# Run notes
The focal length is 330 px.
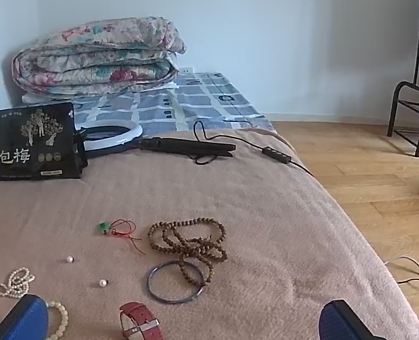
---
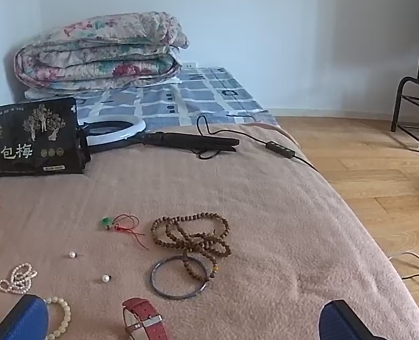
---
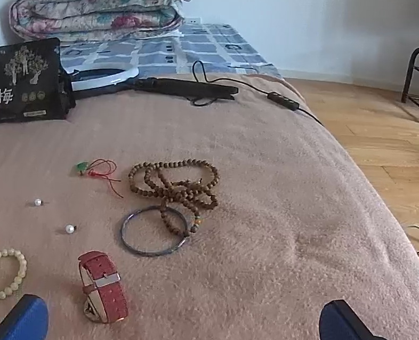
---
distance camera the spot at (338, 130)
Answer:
Roughly 1.359 meters from the viewpoint.
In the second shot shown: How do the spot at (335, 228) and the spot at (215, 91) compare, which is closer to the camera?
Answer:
Should be the spot at (335, 228).
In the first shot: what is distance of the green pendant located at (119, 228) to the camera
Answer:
Looks like 0.472 meters.
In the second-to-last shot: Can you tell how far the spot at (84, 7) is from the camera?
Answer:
It's about 1.580 meters away.
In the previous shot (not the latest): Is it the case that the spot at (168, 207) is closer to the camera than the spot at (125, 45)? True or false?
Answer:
true
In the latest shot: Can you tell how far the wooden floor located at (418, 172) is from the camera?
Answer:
Roughly 1.111 meters from the viewpoint.
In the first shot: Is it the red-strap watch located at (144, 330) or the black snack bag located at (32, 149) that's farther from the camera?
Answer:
The black snack bag is the more distant one.
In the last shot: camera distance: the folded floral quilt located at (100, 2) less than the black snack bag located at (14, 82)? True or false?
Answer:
false
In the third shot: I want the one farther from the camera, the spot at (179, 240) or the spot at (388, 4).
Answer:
Probably the spot at (388, 4).
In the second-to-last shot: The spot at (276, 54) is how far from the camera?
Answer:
Around 1.861 meters.
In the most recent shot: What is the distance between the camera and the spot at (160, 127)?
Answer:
Looks like 0.530 meters.
